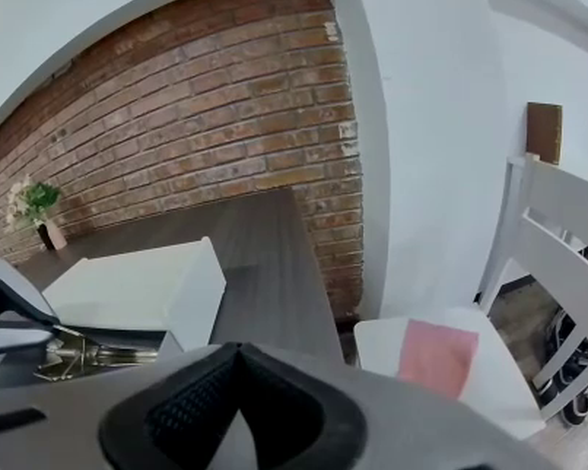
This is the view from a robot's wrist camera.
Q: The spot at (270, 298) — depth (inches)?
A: The camera is 10.8 in from the spot at (270, 298).
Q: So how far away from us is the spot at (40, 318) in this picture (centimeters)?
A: I'd estimate 10.1 cm.
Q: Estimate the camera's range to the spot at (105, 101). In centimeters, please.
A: Estimated at 51.3 cm.
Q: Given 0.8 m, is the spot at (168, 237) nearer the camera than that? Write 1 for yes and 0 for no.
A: 1
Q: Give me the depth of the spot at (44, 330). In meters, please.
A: That's 0.101 m.
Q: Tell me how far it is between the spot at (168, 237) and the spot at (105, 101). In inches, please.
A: Best guess: 22.7 in.
